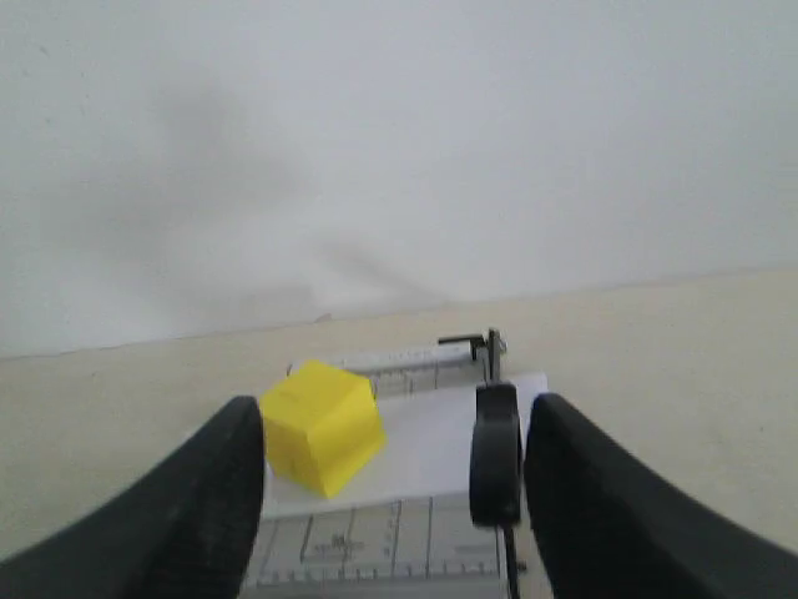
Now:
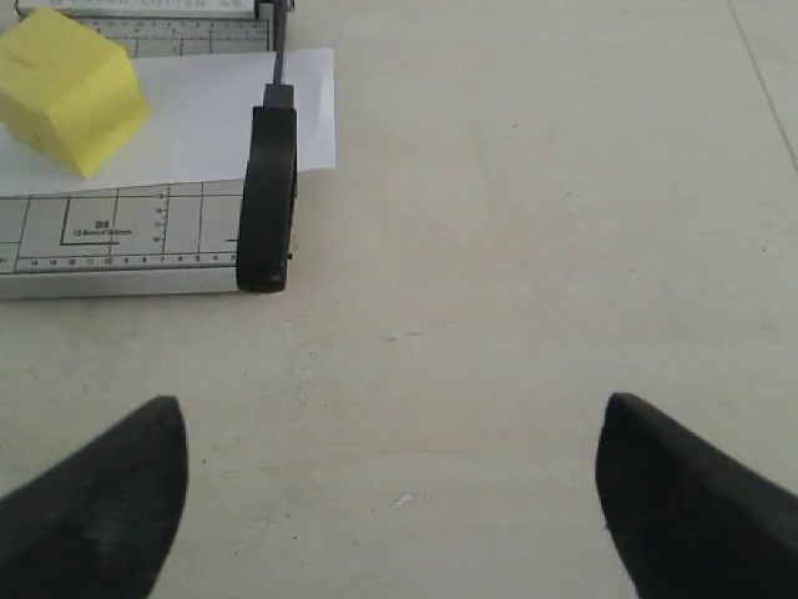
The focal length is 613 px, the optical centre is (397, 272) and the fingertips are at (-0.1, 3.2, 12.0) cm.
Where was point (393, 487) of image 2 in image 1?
out of view
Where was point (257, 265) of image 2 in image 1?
[490, 497]
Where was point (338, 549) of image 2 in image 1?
out of view
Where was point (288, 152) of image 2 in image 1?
[512, 419]
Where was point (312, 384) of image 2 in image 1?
out of view
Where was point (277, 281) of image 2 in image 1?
[510, 513]
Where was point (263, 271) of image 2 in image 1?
[497, 502]
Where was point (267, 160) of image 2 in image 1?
[492, 427]
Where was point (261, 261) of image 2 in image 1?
[494, 495]
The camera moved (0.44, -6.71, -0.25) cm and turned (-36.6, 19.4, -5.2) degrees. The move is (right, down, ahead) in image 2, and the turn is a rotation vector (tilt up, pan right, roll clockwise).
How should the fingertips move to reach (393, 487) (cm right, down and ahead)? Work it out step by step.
In image 1: out of view, so can't triangulate
Depth by eye ≈ 35.5 cm
Right of the camera = (x − centre x) × depth ÷ focal length = (393 − 397) × 35.5 ÷ 613 = -0.2 cm
Down from the camera = (y − centre y) × depth ÷ focal length = (487 − 272) × 35.5 ÷ 613 = 12.5 cm
Offset = (right, down, depth) − fingertips = (-0.2, 12.5, 35.5) − (-0.1, 3.2, 12.0) = (-0.1, 9.3, 23.5) cm
Would closing now pinch that exact spot? no
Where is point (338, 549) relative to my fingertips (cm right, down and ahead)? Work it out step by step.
In image 1: out of view, so can't triangulate
Depth by eye ≈ 33.8 cm
Right of the camera = (x − centre x) × depth ÷ focal length = (338 − 397) × 33.8 ÷ 613 = -3.3 cm
Down from the camera = (y − centre y) × depth ÷ focal length = (549 − 272) × 33.8 ÷ 613 = 15.3 cm
Offset = (right, down, depth) − fingertips = (-3.3, 15.3, 33.8) − (-0.1, 3.2, 12.0) = (-3.2, 12.1, 21.8) cm
Would closing now pinch that exact spot? no
